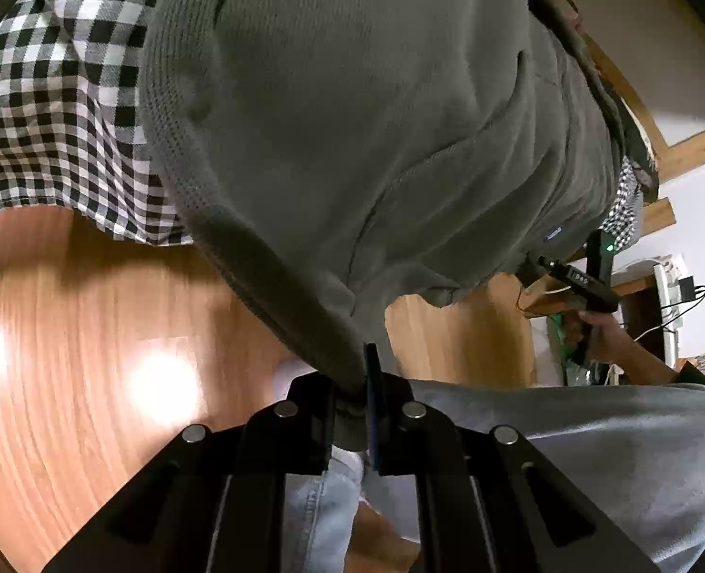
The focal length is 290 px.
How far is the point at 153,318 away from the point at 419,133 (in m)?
0.420

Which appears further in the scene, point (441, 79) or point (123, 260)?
point (123, 260)

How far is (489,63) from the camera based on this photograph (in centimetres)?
8.3

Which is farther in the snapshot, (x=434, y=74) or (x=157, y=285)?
(x=157, y=285)

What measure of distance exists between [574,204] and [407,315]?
0.425 meters

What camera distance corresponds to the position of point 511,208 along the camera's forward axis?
187 mm

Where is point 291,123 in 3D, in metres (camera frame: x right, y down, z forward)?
(-0.023, -0.060, 0.094)

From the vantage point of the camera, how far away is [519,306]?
856mm

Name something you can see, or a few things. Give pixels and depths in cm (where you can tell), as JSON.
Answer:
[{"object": "wooden floor", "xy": [94, 350]}, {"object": "black-and-white checked cloth", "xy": [55, 112]}, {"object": "large grey-green knit sweater", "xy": [365, 126], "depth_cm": 10.5}]

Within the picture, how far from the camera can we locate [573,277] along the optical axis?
0.362 metres

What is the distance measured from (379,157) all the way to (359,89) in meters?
0.039

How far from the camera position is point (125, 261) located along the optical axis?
0.341m

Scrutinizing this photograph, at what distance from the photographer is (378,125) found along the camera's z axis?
10.6cm

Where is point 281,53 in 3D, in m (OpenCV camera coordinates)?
(-0.022, -0.072, 0.066)

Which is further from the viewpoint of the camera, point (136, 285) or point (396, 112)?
point (136, 285)

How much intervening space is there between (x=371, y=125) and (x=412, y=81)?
26mm

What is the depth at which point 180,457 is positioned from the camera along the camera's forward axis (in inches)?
1.99

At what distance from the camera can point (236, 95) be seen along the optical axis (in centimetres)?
7.4
